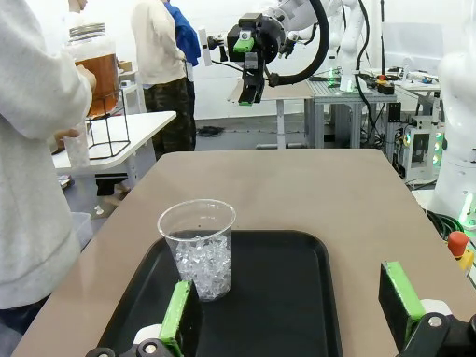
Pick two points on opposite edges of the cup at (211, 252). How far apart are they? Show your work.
True span ≈ 12.5 cm
Edge pixels: (187, 201), (229, 289)
Span in pixels = √((229 - 187)² + (289 - 201)²) = 98 px
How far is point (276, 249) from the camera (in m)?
0.497
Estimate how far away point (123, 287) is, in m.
0.416
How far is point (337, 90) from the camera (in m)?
2.282
